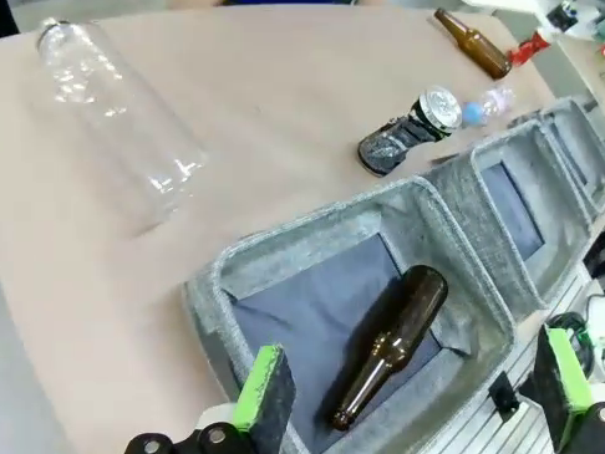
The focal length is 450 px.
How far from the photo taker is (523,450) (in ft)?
2.17

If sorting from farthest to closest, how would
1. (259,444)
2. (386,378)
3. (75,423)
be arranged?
(386,378) → (75,423) → (259,444)

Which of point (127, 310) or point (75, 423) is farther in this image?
point (127, 310)

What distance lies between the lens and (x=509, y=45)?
1.04 meters

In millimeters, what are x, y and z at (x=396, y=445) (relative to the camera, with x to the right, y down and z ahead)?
(89, 214, 398)

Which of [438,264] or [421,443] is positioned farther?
[438,264]

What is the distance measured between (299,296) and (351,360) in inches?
3.28

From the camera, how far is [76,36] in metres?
0.40

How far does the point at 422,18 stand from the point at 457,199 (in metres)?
0.53

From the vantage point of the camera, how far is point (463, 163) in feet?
1.63

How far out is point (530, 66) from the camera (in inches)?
42.38

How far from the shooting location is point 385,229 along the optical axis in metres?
0.52

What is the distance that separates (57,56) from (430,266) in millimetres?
444

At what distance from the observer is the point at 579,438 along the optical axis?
72 millimetres

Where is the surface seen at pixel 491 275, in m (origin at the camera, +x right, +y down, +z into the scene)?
(0.223, 0.058, 0.501)

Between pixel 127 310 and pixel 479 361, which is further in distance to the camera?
pixel 479 361

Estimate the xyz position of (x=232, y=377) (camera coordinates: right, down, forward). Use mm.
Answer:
(-56, 117, 336)

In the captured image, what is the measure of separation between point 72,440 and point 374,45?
2.248 feet

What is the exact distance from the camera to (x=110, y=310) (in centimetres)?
35.0

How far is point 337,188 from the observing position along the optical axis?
53.0 cm

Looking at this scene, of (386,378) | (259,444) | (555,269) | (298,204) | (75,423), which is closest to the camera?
(259,444)

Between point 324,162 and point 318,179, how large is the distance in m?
0.03

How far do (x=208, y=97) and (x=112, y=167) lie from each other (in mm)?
145
